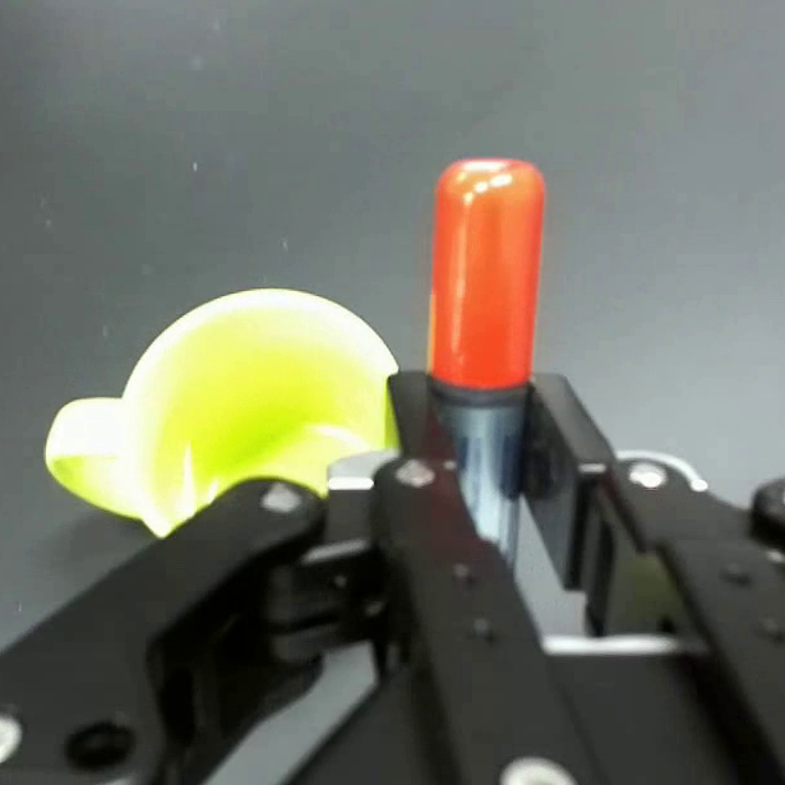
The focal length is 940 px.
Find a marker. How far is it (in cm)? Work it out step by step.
Location: (493, 189)
Edge pixels: (428, 354), (531, 362)
Apparent span = sqrt((531 - 428)^2 + (362 - 354)^2) = 103 px
Physical span: about 1.8 cm
Distance = focal length * physical span / apparent span = 940 * 1.8 / 103 = 16.4 cm
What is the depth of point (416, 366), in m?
0.38
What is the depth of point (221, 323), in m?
0.29
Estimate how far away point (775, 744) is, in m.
0.07
